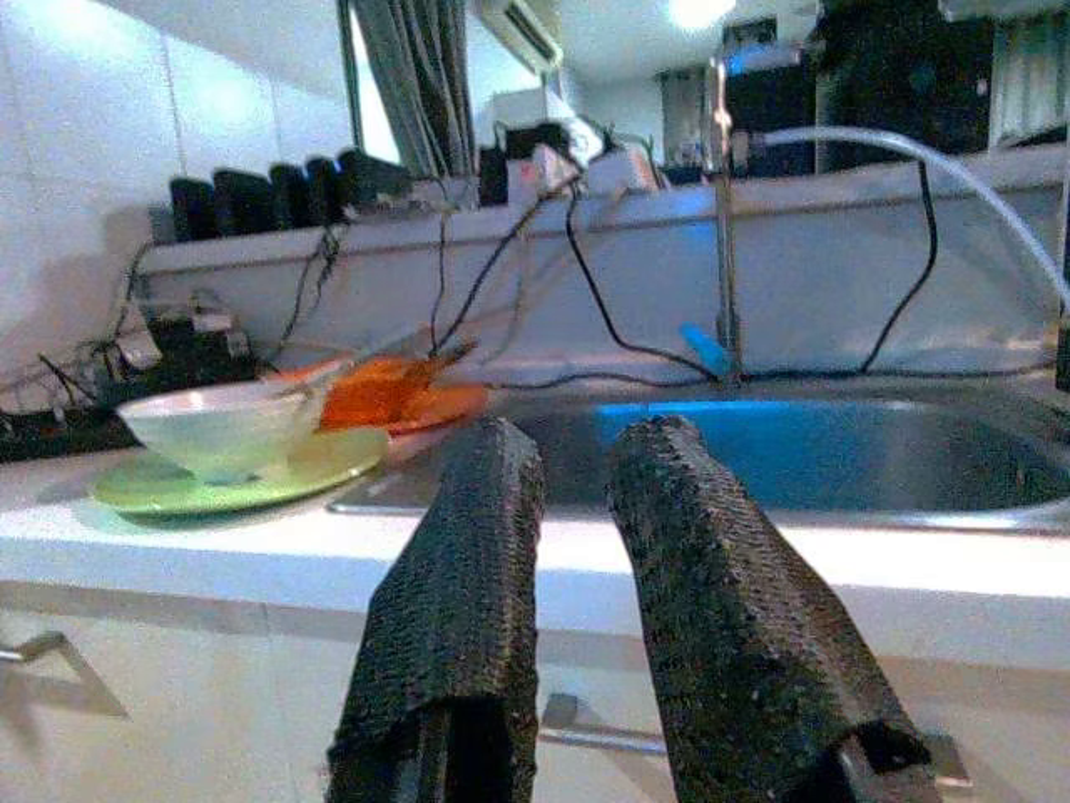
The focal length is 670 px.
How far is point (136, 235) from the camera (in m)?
1.079
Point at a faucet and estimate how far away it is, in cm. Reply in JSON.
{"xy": [719, 154], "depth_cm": 57.6}
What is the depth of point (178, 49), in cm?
117.5
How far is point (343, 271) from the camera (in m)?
0.958
